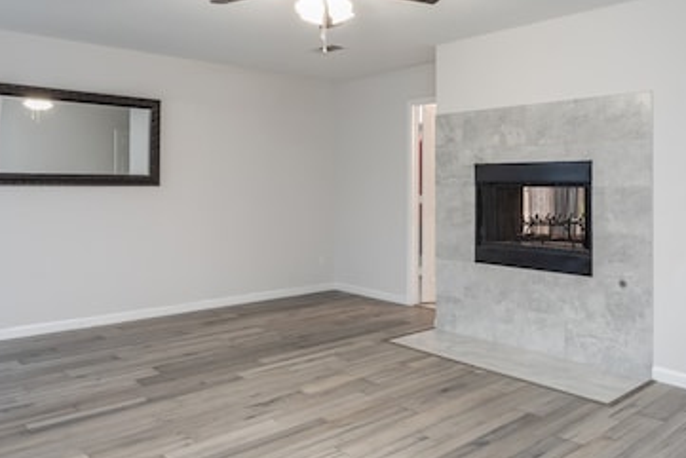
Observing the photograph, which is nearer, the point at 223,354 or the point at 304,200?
the point at 223,354

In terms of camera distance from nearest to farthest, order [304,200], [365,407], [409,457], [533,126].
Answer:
[409,457], [365,407], [533,126], [304,200]

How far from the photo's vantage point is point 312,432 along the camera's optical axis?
3.06m

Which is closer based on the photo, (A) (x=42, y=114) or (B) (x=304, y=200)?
(A) (x=42, y=114)

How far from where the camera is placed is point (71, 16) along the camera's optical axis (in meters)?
4.16

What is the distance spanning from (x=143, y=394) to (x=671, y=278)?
10.8ft

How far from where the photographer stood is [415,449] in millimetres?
2854

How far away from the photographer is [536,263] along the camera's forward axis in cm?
432

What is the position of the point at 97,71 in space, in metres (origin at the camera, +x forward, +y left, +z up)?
(5.10, 2.15, 1.40)

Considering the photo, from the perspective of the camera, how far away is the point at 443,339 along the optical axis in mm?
4758

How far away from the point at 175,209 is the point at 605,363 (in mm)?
3948

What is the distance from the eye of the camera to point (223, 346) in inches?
181

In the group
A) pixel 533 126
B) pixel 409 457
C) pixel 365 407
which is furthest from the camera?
pixel 533 126

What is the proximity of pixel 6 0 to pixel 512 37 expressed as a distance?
356cm

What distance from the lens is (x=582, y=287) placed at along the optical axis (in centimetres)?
406

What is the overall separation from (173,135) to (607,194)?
12.8ft

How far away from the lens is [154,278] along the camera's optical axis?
5.61 metres

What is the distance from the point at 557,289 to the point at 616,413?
1128 mm

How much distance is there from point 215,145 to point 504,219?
9.80 feet

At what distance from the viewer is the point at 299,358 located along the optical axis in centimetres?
429

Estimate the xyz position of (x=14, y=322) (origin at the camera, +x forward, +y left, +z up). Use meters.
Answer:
(4.90, 2.64, -0.73)

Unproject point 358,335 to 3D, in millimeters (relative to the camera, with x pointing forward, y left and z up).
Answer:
(4901, -132, -859)

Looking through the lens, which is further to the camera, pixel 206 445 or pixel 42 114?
pixel 42 114
